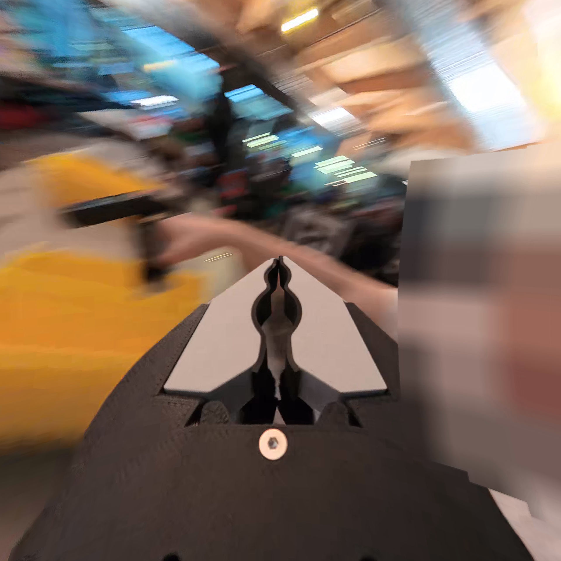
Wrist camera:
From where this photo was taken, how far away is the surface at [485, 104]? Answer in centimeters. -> The surface at [485, 104] sits about 273.7 centimeters away.
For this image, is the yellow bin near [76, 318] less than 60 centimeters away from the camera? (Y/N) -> Y
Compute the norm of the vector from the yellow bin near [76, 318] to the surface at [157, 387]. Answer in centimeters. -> Around 44.6 centimeters.
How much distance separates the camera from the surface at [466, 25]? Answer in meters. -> It's 2.071 meters away.
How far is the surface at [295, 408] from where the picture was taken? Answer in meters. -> The depth is 0.409 meters.
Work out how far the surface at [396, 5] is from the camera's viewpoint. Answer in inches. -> I'd say 79.7 inches.
